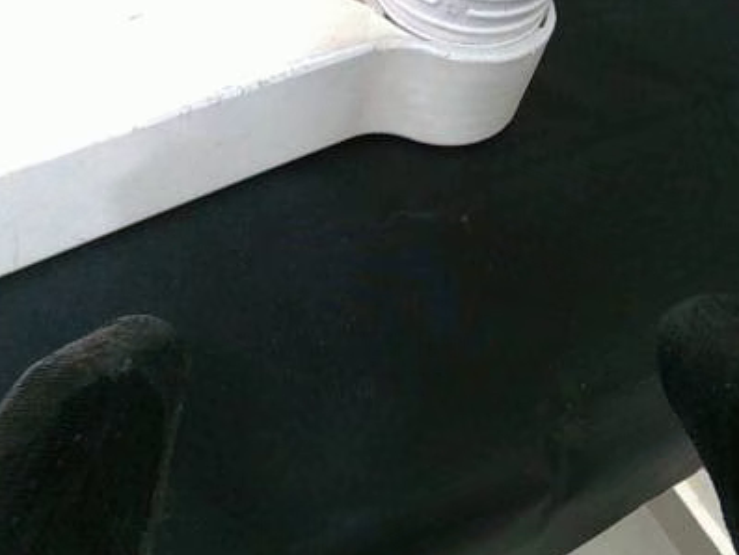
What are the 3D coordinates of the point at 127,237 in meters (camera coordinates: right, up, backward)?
(-0.067, 0.011, -0.210)

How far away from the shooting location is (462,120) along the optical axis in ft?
0.756

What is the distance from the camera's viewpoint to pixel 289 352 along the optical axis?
0.647 ft

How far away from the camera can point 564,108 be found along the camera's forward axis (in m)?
0.261

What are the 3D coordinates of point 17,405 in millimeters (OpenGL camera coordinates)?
(-33, -12, -73)

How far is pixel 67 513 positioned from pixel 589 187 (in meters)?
0.203

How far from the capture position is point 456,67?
21.3 cm

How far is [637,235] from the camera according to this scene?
0.233 meters

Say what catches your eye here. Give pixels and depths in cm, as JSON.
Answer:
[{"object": "corner socket", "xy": [453, 82], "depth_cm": 21.8}]

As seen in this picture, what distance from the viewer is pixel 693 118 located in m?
0.269

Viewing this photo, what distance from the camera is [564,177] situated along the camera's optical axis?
241 mm

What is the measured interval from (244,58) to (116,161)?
0.043 m

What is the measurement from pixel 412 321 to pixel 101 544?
0.138m

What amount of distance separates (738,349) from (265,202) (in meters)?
0.156

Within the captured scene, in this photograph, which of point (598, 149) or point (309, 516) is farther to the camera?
point (598, 149)

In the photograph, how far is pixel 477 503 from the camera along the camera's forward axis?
0.631ft
